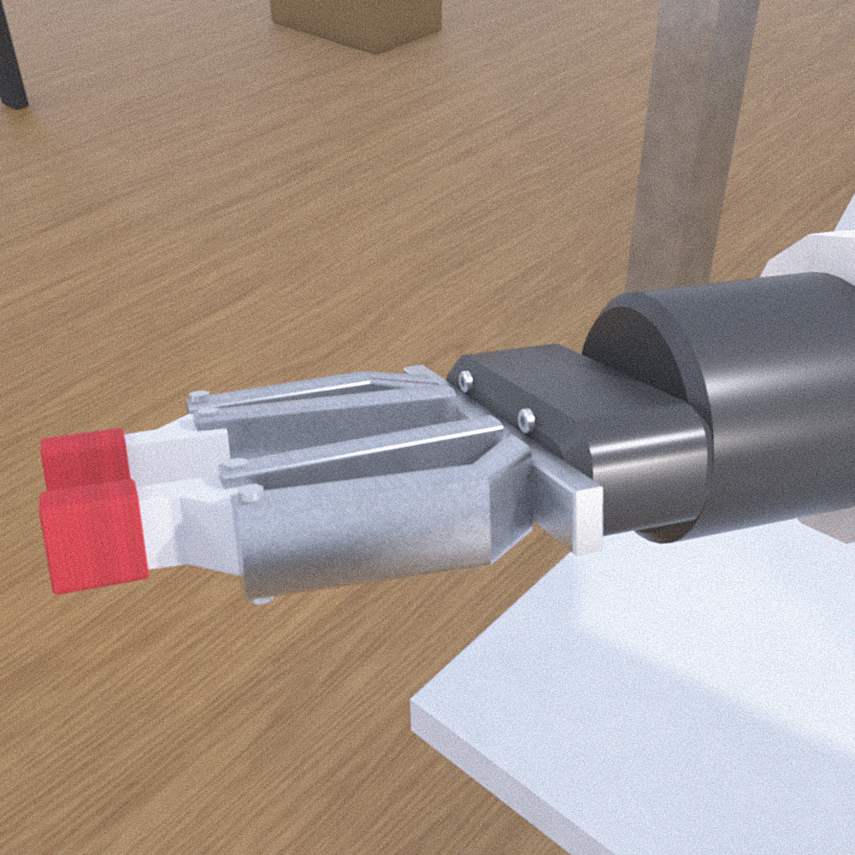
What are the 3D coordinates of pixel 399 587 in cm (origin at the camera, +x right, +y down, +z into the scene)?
(-3.8, 21.8, 141.4)

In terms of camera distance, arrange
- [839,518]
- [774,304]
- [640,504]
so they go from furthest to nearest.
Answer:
[839,518] > [774,304] > [640,504]

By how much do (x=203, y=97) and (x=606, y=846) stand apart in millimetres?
2641

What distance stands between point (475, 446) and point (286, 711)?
112.2 cm

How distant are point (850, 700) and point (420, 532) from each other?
1.314 feet

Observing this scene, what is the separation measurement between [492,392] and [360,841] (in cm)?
101.3

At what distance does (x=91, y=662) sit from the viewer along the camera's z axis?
1324 millimetres

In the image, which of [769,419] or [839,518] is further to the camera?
[839,518]

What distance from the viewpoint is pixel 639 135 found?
2.545 meters

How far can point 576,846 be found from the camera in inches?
18.48

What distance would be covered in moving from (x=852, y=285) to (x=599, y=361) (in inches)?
2.35

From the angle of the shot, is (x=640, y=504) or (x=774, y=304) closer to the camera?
(x=640, y=504)

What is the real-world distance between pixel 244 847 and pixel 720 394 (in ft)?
3.465

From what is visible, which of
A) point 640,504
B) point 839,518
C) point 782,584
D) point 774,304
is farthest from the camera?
point 782,584

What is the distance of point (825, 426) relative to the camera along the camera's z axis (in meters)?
0.222

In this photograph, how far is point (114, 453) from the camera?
0.215m

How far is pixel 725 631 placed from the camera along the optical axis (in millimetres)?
540

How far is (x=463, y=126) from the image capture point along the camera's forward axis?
8.539 ft

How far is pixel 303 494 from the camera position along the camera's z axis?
0.179 m

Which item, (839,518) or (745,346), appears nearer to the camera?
(745,346)

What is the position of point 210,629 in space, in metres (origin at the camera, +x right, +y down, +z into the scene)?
(-0.284, 0.265, 1.362)

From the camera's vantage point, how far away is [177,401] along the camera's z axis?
1.743 meters

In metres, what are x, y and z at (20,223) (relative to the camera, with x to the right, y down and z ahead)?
(-0.877, -0.439, 2.237)
